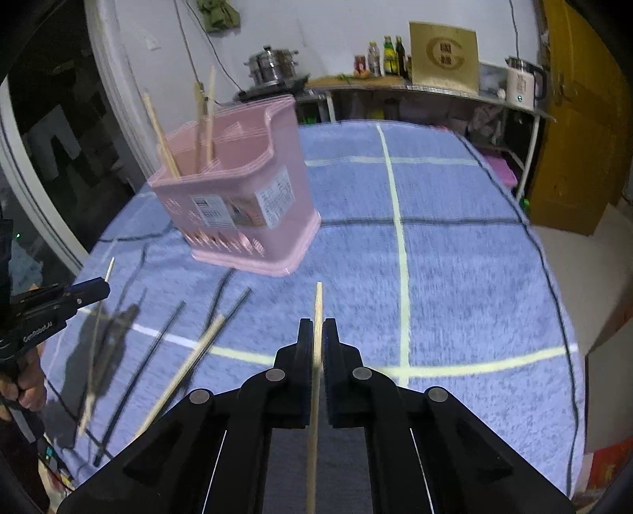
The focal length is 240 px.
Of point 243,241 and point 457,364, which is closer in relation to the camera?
point 457,364

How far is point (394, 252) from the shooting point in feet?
0.719

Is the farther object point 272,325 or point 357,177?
point 357,177

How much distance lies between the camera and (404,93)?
1023 mm

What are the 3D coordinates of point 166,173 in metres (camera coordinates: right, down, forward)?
(-0.163, -0.101, 0.218)

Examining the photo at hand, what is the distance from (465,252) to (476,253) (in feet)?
0.041

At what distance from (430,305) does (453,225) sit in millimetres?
104

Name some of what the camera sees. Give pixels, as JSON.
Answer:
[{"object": "gold box", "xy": [442, 55]}]

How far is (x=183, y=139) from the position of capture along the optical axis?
225 millimetres

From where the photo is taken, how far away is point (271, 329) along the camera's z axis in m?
0.192

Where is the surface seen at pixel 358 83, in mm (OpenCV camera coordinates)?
(181, -764, 802)

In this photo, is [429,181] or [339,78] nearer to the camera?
[429,181]

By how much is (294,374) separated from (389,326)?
0.114 metres

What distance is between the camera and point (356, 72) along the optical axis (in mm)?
922

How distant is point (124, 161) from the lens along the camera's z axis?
52.85 inches

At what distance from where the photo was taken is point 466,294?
0.175 m

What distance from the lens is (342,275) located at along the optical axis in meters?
0.213

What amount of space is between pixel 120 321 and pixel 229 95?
62.48 inches
